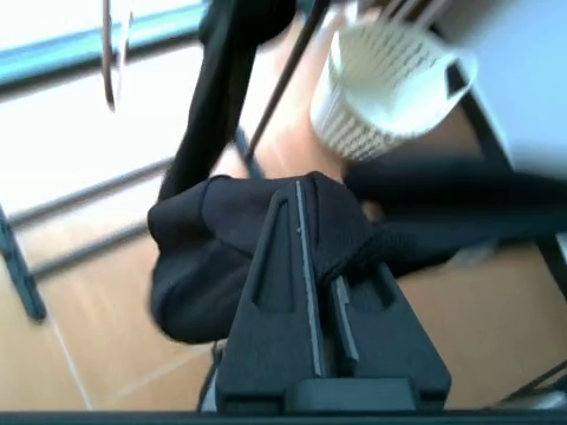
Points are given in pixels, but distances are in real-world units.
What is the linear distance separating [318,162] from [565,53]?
0.825 metres

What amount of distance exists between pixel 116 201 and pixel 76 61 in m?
0.438

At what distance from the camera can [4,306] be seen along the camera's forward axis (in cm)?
100.8

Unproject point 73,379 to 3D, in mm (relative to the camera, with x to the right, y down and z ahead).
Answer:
(-561, 447, 1016)

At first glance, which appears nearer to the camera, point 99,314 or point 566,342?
point 99,314

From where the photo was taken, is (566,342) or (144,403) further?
(566,342)

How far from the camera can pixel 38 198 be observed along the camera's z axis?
107.6 cm

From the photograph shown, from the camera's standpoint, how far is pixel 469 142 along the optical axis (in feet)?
5.079

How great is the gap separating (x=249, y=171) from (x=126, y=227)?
417 millimetres

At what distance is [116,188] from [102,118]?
0.226 m

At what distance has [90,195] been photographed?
111.0 centimetres

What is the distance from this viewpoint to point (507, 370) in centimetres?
137.9

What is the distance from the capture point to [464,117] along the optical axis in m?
1.552

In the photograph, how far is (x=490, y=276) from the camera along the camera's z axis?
144.6 centimetres

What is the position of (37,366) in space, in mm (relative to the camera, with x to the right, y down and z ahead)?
(-650, 407, 1001)

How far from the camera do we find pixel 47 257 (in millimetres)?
1056

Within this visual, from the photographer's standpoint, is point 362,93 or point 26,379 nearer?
point 26,379

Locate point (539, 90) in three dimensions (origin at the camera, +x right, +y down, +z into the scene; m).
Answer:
(0.859, -0.412, 1.293)

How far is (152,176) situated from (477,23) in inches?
48.82

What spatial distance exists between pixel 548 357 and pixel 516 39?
3.774 feet

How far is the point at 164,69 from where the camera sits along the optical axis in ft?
4.105
